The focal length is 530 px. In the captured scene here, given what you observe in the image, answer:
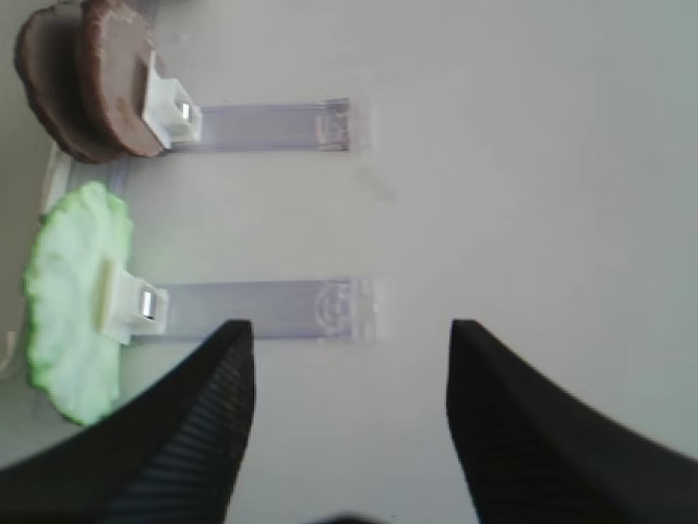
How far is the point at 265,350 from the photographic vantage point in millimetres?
306

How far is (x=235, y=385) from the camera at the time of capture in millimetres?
104

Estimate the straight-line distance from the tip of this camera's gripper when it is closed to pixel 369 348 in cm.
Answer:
18.4

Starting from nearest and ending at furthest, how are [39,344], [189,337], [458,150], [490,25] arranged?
[39,344], [189,337], [458,150], [490,25]

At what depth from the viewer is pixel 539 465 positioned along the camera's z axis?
0.230 feet

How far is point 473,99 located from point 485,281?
5.06 inches

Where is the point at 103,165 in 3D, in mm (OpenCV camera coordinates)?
(-166, -53, 357)

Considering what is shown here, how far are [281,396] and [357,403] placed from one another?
0.042 meters

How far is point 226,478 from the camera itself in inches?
3.97

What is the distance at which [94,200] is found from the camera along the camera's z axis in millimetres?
269

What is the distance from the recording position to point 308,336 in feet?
1.008

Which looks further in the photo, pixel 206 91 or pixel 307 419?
pixel 206 91

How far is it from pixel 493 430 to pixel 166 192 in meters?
0.301

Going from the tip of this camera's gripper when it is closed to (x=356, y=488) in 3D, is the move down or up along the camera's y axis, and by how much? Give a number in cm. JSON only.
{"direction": "down", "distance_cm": 10.1}

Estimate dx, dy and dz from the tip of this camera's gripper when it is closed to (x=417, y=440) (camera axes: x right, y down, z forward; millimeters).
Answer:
(35, 78, 161)

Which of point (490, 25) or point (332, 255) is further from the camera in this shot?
point (490, 25)

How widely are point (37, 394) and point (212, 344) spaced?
26.0cm

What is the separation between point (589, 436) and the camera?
7.3 cm

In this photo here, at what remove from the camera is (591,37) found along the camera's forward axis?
375mm

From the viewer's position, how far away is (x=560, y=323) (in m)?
0.302

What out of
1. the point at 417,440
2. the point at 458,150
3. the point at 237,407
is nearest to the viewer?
the point at 237,407

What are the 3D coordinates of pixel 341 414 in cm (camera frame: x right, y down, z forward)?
(-0.6, 9.2, 29.1)

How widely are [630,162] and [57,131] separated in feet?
1.114

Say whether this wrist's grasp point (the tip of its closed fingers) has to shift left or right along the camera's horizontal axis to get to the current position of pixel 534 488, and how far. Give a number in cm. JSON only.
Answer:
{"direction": "right", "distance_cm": 2.5}

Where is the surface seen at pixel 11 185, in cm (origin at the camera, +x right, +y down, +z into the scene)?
(-22.4, -4.0, 35.3)

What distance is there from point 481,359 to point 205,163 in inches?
11.53

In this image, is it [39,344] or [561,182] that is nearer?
[39,344]
